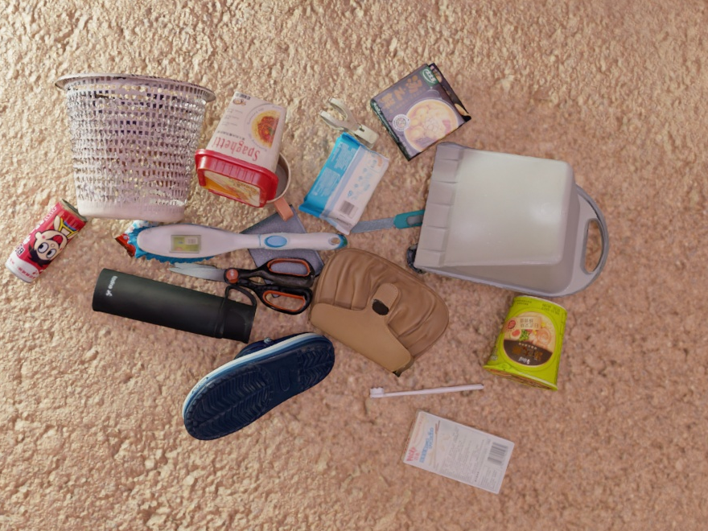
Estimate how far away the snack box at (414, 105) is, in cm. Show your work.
Edge pixels: (388, 133), (452, 89)
Physical span ~ 12.2 cm
Apparent span = sqrt((452 - 388)**2 + (133 - 89)**2) = 78 px
Focal length ~ 740 px
Depth = focal length * physical span / apparent span = 740 * 12.2 / 78 = 115.7 cm
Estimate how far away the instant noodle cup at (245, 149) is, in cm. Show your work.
Edge pixels: (262, 99), (228, 198)
Physical span ~ 14.4 cm
Apparent span = sqrt((262 - 228)**2 + (198 - 99)**2) = 105 px
Depth = focal length * physical span / apparent span = 740 * 14.4 / 105 = 101.5 cm
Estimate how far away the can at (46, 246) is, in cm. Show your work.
Edge pixels: (76, 209), (14, 275)
Physical span ~ 14.0 cm
Apparent span = sqrt((76 - 14)**2 + (275 - 209)**2) = 91 px
Depth = focal length * physical span / apparent span = 740 * 14.0 / 91 = 113.8 cm
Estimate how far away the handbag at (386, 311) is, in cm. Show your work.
Edge pixels: (319, 274), (435, 342)
Physical span ~ 20.3 cm
Apparent span = sqrt((435 - 319)**2 + (342 - 274)**2) = 134 px
Depth = focal length * physical span / apparent span = 740 * 20.3 / 134 = 112.1 cm
